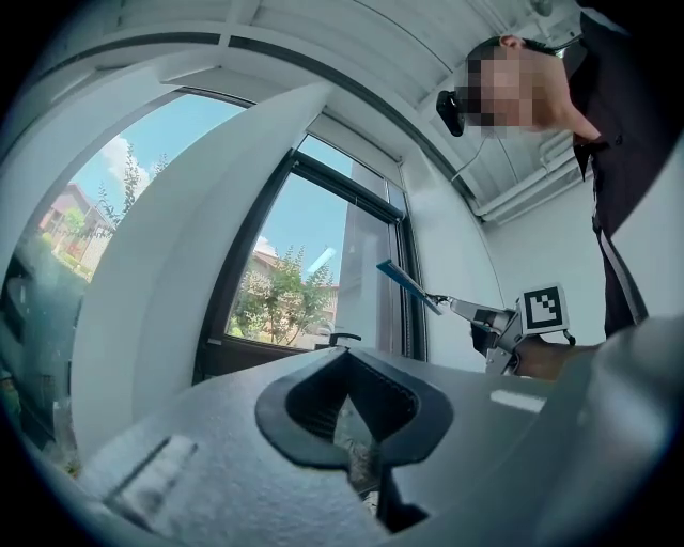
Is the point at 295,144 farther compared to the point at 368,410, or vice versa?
the point at 295,144

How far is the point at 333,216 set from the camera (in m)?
0.80

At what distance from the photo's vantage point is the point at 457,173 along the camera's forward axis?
128.5cm

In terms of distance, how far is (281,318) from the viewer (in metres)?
0.51

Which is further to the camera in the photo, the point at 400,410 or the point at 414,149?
the point at 414,149

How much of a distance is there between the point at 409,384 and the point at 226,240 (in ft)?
1.36

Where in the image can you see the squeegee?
[406, 285]

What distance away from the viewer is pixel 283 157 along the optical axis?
0.58 meters

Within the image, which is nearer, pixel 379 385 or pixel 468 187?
pixel 379 385

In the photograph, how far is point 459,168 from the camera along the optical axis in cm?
125.0

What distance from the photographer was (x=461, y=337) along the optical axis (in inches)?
19.54

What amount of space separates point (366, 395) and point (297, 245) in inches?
24.18

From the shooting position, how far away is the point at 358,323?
67.2 cm

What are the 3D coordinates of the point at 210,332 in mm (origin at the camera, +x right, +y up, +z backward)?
(-307, -145, -291)

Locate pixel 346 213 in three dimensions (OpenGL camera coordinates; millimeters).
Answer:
(12, 316, -872)

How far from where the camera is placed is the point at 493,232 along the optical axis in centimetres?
167.3

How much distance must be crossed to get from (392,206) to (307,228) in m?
0.50

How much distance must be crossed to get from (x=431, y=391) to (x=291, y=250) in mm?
621
